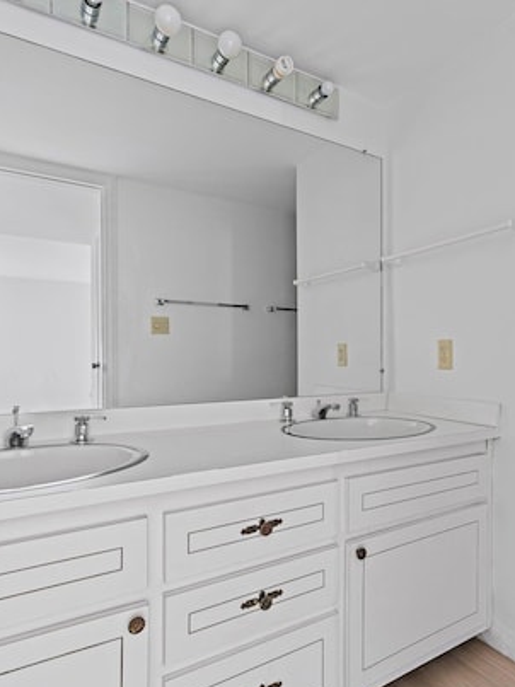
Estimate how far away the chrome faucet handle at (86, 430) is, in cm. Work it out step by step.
Edges: (73, 419), (105, 419)
Real size ≈ 9.0 cm
Size in pixels = 105 − 73 = 32 px
Focal length ≈ 470 px
Distance = focal length × real size / size in pixels = 470 × 9.0 / 32 = 132.2 cm
